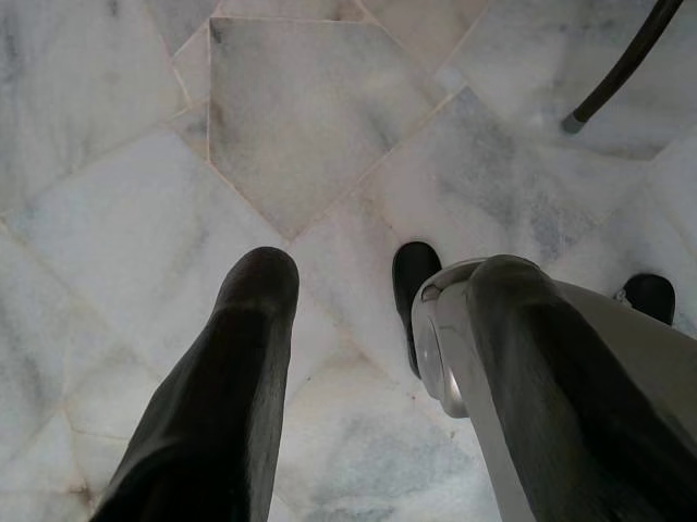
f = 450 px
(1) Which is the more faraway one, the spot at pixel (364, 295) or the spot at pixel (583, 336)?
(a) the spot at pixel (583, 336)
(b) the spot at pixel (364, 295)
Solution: b
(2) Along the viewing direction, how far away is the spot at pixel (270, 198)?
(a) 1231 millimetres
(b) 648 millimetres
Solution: b
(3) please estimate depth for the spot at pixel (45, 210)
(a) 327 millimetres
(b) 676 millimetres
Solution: b
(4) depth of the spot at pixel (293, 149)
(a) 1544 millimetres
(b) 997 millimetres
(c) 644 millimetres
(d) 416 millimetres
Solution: c
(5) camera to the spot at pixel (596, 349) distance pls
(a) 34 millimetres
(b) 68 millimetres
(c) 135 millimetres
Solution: b
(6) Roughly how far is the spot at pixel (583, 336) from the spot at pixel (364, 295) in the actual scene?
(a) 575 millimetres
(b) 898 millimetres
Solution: a
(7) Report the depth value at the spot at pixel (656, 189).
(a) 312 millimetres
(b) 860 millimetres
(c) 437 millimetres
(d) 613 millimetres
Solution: d
